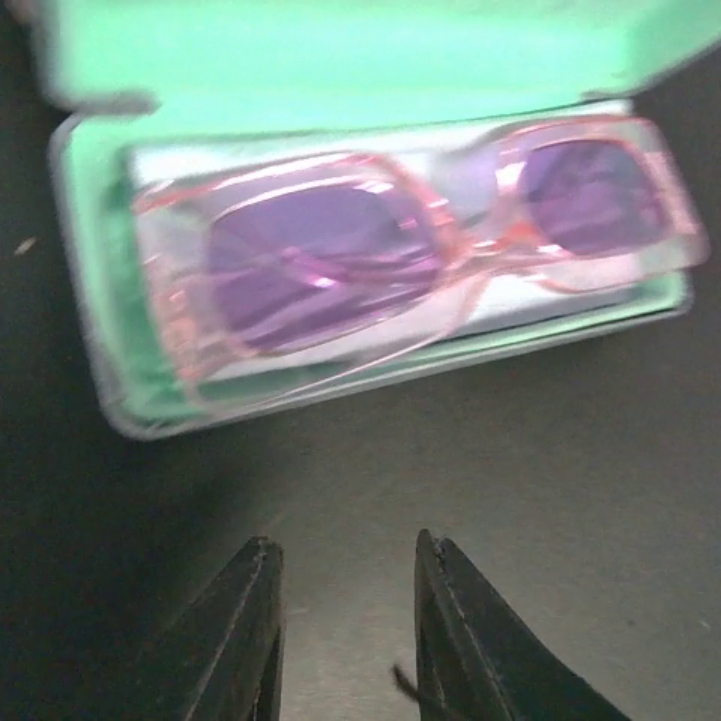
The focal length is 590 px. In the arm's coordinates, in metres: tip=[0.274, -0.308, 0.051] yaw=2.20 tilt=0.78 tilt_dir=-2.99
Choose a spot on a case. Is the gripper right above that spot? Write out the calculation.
Case: at (236, 74)
Where the gripper would land: (280, 549)
Offset right in the picture: about -0.020 m
Offset up in the picture: about 0.096 m
Picture right, in the arm's axes = (cos(yaw), sin(yaw)) = (cos(2.20), sin(2.20)) = (-0.589, 0.808)
Picture up, in the arm's axes = (-sin(yaw), cos(yaw)) = (-0.808, -0.589)
Move = offset right * picture right + offset up * picture up = -0.020 * (-0.589, 0.808) + 0.096 * (-0.808, -0.589) = (-0.066, -0.073) m
Target = tip + move = (0.274, -0.308) + (-0.066, -0.073) = (0.208, -0.381) m
Length of the move = sqrt((-0.066)^2 + (-0.073)^2) = 0.098 m
Lined up (within 0.02 m)? 0.098 >= 0.02, so no
